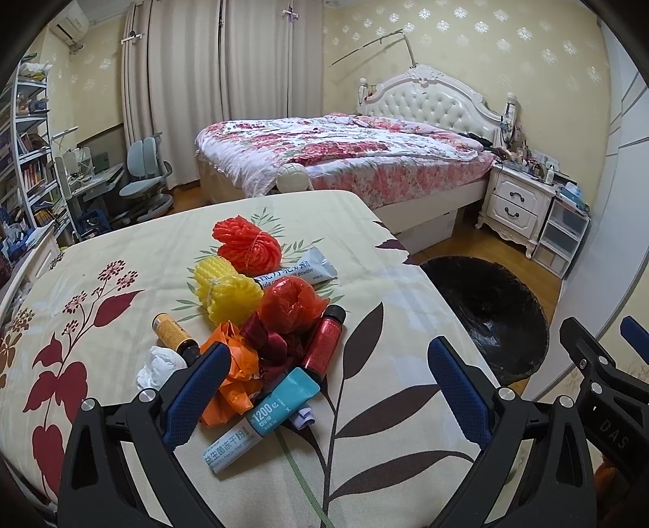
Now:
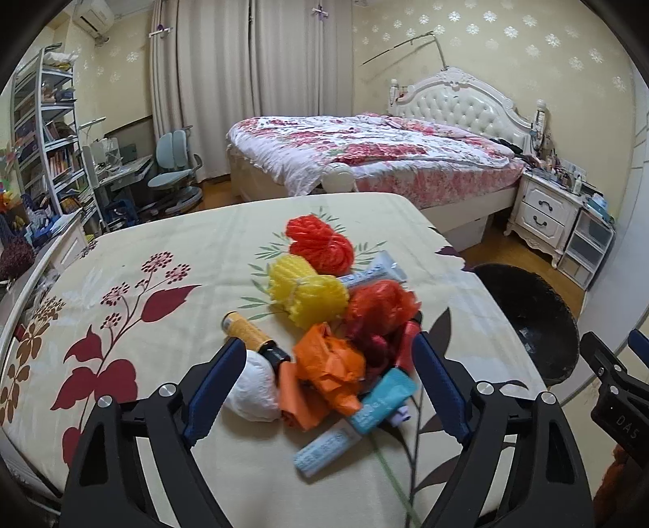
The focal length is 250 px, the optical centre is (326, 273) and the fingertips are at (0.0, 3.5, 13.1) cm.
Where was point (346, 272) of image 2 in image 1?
[270, 271]
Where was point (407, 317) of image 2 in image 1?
[313, 314]
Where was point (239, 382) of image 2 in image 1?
[153, 377]
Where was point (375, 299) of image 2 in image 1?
[271, 296]
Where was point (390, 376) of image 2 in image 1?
[293, 376]
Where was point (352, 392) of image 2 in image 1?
[246, 389]
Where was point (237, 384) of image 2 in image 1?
[152, 379]
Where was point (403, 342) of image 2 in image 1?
[316, 341]
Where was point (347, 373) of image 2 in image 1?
[237, 370]
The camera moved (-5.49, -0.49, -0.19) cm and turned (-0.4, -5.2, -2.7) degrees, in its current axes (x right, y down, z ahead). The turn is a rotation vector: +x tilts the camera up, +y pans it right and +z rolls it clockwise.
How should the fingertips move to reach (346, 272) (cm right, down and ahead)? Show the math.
In image 1: (270, 271)
Lens distortion: small
Corrected for the turn = (270, 271) rotated by (0.4, 5.2, 2.7) degrees = (294, 267)
Parallax in x = 294 − 346 = -52 px
Pixels from centre = 294 − 326 = -32 px
Depth = (focal length × move right − pixels from centre × move ahead) ÷ parallax = (250 × (-5.49) − (-32) × (-0.19)) ÷ (-52) = (-1372.5 − 6.08) ÷ (-52) = -1378.58 ÷ (-52) = 26.5 cm
Right of the camera = (x − centre x) × depth ÷ focal length = (346 − 326) × 26.5 ÷ 250 = 2.1 cm
Down from the camera = (y − centre y) × depth ÷ focal length = (272 − 273) × 26.5 ÷ 250 = -0.1 cm
From the fingertips = (right, down, depth) − fingertips = (2.1, -0.1, 26.5) − (0.0, 3.5, 13.1) = (2.1, -3.6, 13.4) cm
Between the fingers? no
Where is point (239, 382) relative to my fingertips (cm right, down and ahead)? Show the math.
In image 1: (153, 377)
Lens distortion: too large to triangulate
Estimated depth ≈ 14.5 cm
Right of the camera ≈ -5.7 cm
Down from the camera ≈ 7.1 cm
From the fingertips = (right, down, depth) − fingertips = (-5.7, 7.1, 14.5) − (0.0, 3.5, 13.1) = (-5.7, 3.6, 1.4) cm
Between the fingers? no
